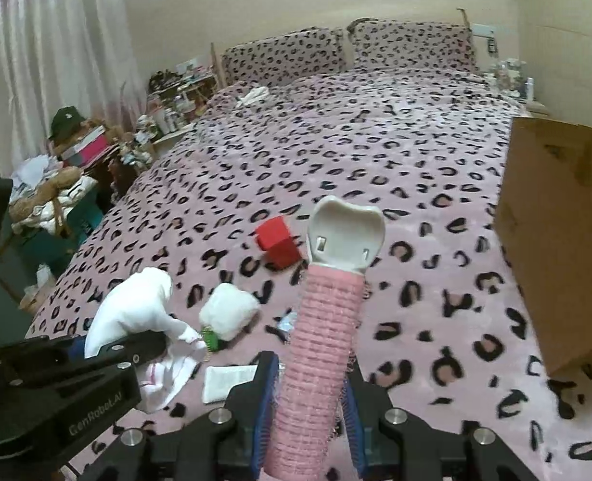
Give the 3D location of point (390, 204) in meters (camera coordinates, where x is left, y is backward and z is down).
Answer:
(-0.145, -0.442, -0.058)

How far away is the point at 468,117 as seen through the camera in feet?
2.389

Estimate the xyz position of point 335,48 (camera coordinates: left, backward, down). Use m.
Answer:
(-0.213, -1.458, -1.131)

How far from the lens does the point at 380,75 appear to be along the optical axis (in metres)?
1.288

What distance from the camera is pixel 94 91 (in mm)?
1374

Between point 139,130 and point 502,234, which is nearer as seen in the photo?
point 502,234

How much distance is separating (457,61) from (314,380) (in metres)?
1.875

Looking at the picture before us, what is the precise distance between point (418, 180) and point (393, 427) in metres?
0.479

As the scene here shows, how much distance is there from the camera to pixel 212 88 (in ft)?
5.903

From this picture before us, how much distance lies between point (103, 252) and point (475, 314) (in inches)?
27.72

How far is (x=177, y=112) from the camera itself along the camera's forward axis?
172.3cm

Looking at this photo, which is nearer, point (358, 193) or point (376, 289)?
point (376, 289)

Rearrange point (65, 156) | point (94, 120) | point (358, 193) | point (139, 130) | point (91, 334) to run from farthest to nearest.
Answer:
1. point (139, 130)
2. point (94, 120)
3. point (65, 156)
4. point (358, 193)
5. point (91, 334)

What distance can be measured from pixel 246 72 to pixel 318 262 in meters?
1.891

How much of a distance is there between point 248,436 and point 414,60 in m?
1.812

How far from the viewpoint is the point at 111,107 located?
1.531 m

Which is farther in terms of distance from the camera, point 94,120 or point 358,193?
point 94,120

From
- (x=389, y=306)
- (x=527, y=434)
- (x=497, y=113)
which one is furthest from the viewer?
(x=497, y=113)

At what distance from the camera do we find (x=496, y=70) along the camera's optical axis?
52.37 inches

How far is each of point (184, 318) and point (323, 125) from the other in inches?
25.34

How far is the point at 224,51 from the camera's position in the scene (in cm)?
165.9

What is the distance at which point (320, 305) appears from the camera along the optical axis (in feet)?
0.324

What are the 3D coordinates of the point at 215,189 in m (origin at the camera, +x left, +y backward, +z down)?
(0.178, -0.634, -0.116)
